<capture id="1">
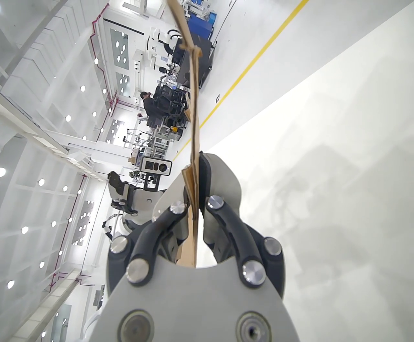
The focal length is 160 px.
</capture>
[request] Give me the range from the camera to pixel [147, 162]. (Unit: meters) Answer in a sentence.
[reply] The distance from the camera to pixel [147, 162] is 0.32 metres.
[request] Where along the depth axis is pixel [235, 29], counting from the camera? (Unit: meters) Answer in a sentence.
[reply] The camera is separated from pixel [235, 29] by 2.51 metres.
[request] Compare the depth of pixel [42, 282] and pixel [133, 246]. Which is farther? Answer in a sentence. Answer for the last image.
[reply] Of pixel [42, 282] and pixel [133, 246], the one sitting further away is pixel [42, 282].
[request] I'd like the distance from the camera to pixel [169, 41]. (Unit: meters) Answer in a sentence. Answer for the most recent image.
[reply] The photo places pixel [169, 41] at a depth of 3.18 metres.
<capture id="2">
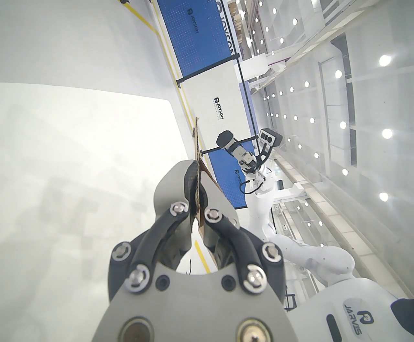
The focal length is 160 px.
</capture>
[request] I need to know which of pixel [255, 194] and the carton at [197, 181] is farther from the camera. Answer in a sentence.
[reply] Of pixel [255, 194] and the carton at [197, 181], the one with the larger depth is pixel [255, 194].
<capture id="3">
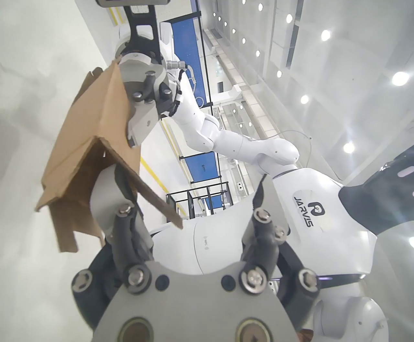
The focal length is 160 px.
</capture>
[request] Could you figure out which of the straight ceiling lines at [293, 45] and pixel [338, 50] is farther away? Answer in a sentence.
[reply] Between the straight ceiling lines at [293, 45] and pixel [338, 50], the more distant from the lens is the straight ceiling lines at [293, 45].
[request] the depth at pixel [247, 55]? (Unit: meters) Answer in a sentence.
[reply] From the viewpoint of this photo, pixel [247, 55] is 5.32 metres away.
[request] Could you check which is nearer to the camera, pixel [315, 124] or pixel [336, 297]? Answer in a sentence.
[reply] Measured from the camera, the closer of pixel [315, 124] and pixel [336, 297] is pixel [336, 297].
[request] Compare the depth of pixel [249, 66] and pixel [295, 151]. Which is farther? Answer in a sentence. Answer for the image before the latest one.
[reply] Of the pair pixel [249, 66] and pixel [295, 151], the one farther out is pixel [295, 151].
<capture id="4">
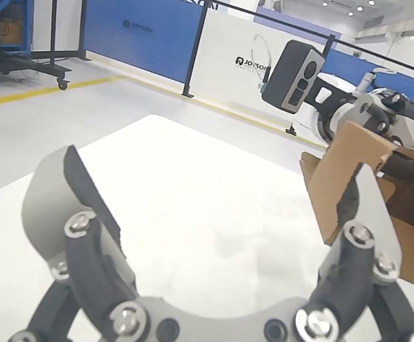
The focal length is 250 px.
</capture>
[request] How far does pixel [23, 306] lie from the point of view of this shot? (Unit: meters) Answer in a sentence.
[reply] The camera depth at pixel [23, 306] is 0.25 metres.
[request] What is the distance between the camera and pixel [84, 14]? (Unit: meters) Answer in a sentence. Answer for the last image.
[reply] Relative to the camera, pixel [84, 14] sits at a depth of 3.08 metres.
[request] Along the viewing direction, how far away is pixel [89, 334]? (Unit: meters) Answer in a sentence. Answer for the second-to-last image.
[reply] By my estimate, pixel [89, 334] is 0.23 metres from the camera.
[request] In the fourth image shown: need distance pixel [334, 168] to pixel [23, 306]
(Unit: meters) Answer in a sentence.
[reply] The Euclidean distance from pixel [334, 168] to pixel [23, 306] measures 0.32 metres.
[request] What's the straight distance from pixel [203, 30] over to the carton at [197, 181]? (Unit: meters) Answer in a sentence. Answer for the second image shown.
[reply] The actual distance between pixel [203, 30] and the carton at [197, 181] is close to 3.34 metres.
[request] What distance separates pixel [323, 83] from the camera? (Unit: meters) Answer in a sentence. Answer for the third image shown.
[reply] Pixel [323, 83] lies at roughly 3.29 metres from the camera.
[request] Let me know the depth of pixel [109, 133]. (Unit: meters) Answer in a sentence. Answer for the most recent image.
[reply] The photo places pixel [109, 133] at a depth of 1.87 metres.
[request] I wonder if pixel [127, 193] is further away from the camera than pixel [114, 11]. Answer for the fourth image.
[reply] No.
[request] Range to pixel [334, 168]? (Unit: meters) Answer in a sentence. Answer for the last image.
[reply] Looking through the camera, pixel [334, 168] is about 0.20 metres away.
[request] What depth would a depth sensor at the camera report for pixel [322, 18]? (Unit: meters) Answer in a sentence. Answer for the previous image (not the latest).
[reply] The distance from the camera to pixel [322, 18] is 2.78 metres.
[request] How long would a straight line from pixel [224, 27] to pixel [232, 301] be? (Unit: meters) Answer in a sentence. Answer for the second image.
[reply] The distance from pixel [224, 27] to pixel [232, 301] is 3.36 metres.
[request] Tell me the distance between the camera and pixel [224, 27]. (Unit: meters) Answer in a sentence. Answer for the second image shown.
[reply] The z-distance from the camera to pixel [224, 27] is 2.37 metres.
